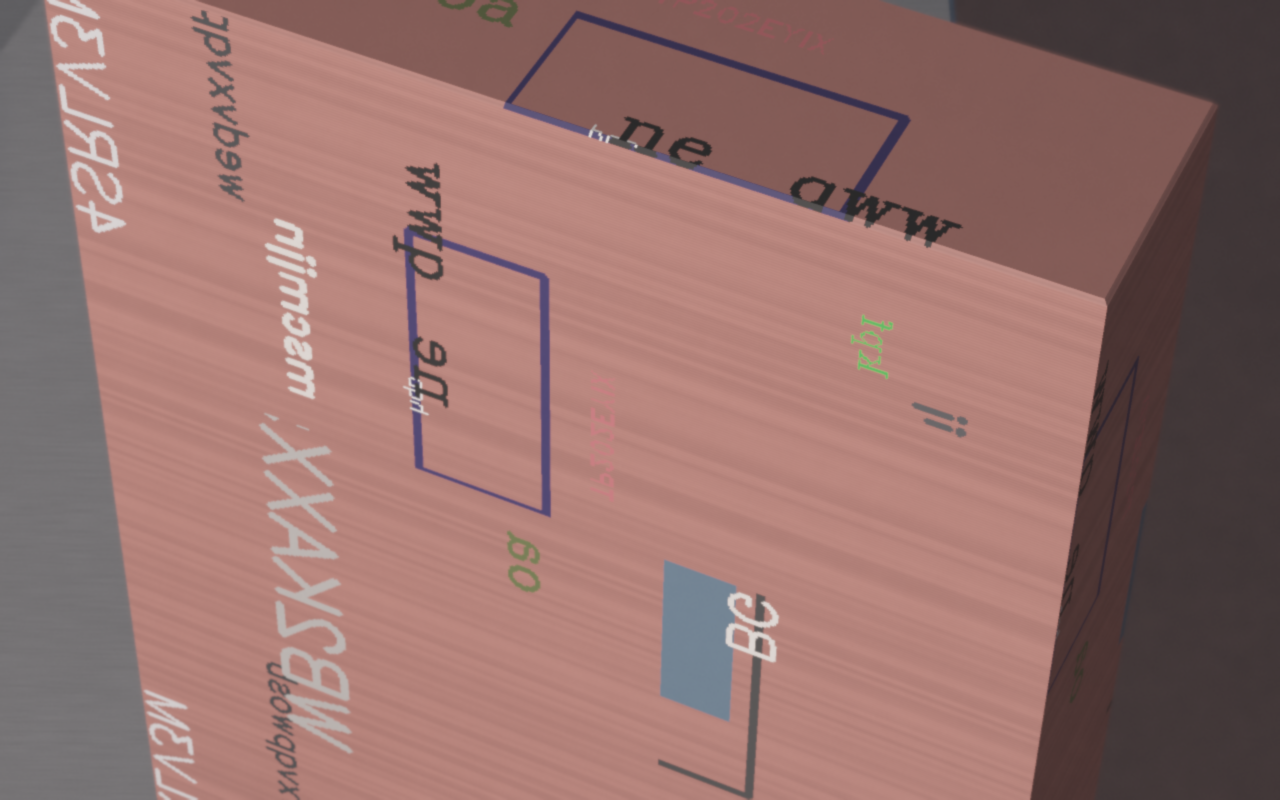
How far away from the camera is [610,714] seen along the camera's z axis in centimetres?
66.6

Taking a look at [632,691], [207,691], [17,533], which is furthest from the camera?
[17,533]

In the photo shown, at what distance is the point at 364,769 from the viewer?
0.718m

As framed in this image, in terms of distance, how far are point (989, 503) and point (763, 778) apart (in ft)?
0.340

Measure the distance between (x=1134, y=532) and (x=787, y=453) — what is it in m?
0.082

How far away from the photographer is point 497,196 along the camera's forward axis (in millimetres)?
582

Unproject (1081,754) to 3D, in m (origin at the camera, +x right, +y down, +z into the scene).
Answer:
(0.086, 0.069, 0.667)

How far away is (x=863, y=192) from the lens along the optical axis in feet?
1.812

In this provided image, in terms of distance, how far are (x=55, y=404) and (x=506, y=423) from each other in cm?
32.4

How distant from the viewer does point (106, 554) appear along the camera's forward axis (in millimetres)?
879

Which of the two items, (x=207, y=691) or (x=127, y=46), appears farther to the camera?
(x=207, y=691)

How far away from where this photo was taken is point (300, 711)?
71.4 cm

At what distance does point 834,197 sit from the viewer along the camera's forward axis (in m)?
0.551

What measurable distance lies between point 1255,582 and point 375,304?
1320mm

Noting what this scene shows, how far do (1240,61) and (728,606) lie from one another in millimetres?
1618

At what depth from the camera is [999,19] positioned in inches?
86.93

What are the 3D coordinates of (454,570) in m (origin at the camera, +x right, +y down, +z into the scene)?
(-0.036, 0.033, 0.658)

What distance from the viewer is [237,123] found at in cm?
59.9

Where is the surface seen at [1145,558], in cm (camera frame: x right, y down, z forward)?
(27.9, 8.7, 188.4)

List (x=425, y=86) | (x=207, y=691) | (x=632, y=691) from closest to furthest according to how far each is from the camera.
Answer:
(x=425, y=86) → (x=632, y=691) → (x=207, y=691)

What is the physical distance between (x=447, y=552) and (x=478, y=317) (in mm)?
67

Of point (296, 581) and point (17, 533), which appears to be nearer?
point (296, 581)
